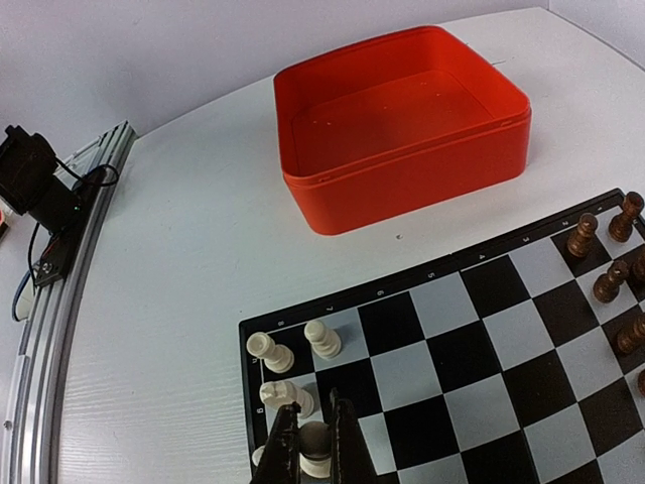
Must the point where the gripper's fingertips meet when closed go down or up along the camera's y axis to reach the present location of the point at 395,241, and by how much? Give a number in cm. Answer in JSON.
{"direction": "up", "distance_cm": 5.3}

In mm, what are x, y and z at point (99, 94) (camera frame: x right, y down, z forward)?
(-350, -239, 451)

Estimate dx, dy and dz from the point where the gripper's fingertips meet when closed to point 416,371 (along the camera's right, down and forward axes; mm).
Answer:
(53, 15, 73)

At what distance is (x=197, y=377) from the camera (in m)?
0.222

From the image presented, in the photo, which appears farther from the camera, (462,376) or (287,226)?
(287,226)

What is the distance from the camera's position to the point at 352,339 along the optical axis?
0.621 ft

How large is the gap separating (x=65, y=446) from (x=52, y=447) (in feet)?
0.064

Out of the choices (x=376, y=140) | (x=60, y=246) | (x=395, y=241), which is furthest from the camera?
(x=60, y=246)

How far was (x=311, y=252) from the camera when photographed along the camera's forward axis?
9.99 inches

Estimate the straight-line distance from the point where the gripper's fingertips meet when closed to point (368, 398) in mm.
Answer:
83

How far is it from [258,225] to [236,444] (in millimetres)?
172

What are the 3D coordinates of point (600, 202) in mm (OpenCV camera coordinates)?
(193, -27, 179)

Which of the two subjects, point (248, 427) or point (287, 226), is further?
point (287, 226)

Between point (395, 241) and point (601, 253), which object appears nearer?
point (601, 253)

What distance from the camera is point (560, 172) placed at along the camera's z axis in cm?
21.8

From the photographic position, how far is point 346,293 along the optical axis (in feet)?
0.681

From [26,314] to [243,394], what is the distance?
13.61 inches

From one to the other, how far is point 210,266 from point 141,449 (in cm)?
15.7

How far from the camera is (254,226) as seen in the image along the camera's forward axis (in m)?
0.288

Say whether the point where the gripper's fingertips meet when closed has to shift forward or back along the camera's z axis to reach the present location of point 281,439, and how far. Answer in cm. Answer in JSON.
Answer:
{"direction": "back", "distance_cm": 2.1}

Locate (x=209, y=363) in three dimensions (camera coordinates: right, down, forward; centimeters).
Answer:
(-7.5, 8.5, 22.6)

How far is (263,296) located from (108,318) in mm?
170

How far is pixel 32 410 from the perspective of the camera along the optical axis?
0.236m

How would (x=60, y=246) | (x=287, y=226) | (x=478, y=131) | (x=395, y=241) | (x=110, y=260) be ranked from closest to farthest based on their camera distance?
(x=478, y=131)
(x=395, y=241)
(x=287, y=226)
(x=110, y=260)
(x=60, y=246)

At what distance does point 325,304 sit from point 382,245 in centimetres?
6.1

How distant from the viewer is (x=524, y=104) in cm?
19.7

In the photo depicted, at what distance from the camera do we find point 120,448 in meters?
0.204
